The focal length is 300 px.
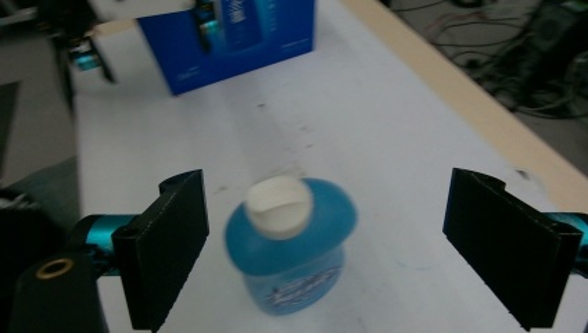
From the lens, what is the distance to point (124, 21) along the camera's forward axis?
59.2 cm

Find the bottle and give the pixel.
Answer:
(291, 243)

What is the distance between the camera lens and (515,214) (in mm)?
73

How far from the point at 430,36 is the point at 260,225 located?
2.262 m

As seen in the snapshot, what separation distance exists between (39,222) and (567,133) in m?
2.043

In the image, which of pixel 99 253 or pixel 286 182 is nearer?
pixel 99 253

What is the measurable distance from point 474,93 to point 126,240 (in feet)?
1.770

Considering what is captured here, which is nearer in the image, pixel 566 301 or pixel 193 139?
pixel 566 301

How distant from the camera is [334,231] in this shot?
170 mm

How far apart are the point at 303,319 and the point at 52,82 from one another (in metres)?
1.814

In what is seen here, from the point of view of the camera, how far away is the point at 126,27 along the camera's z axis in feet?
1.907

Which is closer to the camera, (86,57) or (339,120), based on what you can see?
(86,57)

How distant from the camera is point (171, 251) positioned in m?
0.077

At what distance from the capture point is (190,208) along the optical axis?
90 millimetres

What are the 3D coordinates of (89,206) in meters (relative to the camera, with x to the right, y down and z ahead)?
(-0.247, 0.049, 0.363)

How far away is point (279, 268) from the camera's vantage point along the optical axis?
160 millimetres

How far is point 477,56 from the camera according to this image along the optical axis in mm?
1856

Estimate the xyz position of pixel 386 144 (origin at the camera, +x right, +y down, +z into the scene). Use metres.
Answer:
(0.124, -0.028, 0.402)
